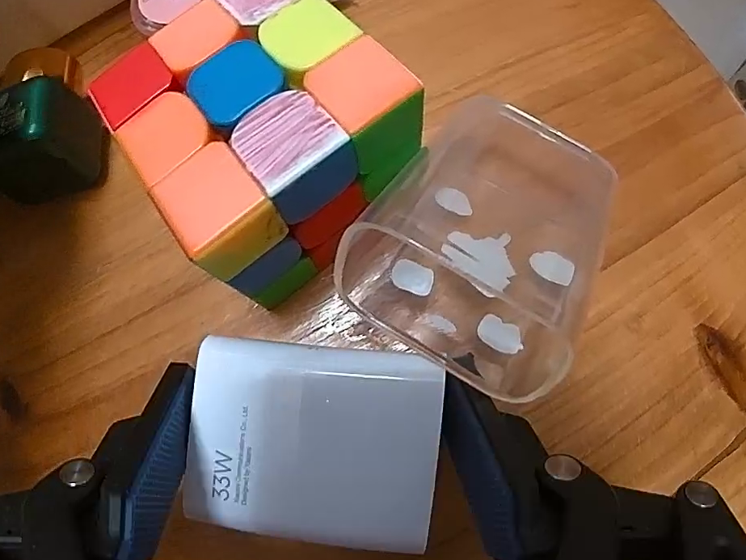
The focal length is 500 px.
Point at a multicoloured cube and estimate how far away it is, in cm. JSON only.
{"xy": [262, 144], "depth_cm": 8.8}
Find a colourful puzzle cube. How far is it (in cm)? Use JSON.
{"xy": [217, 210], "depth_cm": 8.5}
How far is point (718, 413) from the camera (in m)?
0.104
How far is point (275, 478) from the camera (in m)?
0.095
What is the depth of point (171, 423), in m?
0.091
